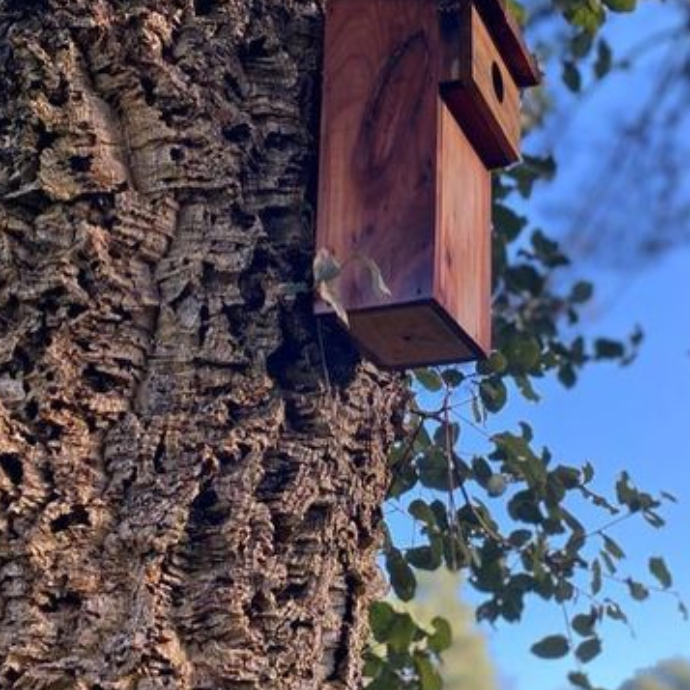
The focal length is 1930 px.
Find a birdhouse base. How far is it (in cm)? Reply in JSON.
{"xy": [412, 337], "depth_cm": 141.7}
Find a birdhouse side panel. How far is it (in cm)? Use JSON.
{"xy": [379, 147], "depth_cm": 142.9}
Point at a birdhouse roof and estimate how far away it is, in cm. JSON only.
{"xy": [484, 6], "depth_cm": 149.2}
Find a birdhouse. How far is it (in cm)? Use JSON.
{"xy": [414, 161], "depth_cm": 143.4}
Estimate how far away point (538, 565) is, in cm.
190.4
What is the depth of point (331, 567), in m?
1.353
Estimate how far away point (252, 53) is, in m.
1.430
